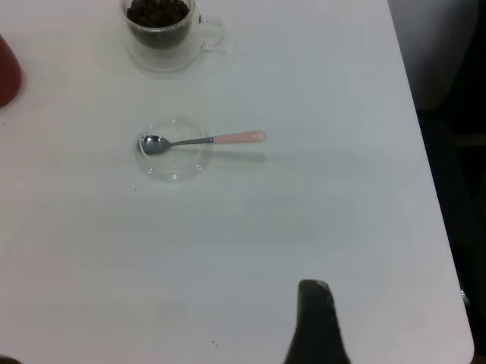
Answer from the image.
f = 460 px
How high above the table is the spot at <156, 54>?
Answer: around 2.0cm
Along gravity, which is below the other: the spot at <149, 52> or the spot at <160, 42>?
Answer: the spot at <149, 52>
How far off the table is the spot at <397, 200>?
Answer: around 0.0cm
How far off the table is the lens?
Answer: around 45.3cm
